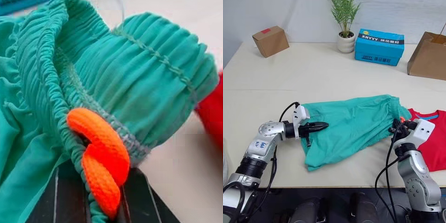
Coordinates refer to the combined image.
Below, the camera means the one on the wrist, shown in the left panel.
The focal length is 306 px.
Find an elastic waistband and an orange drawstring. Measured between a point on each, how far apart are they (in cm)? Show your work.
Elastic waistband: pixel (151, 85), depth ≈ 7.6 cm
Orange drawstring: pixel (98, 153), depth ≈ 6.9 cm
Offset in the image plane ≈ 2.2 cm
Depth offset = 7.6 - 6.9 = 0.7 cm
Distance = sqrt(offset in the image plane^2 + depth offset^2) = sqrt(2.2^2 + 0.7^2) = 2.3 cm
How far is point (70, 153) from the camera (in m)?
0.08
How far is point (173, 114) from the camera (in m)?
0.08
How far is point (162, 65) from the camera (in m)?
0.08
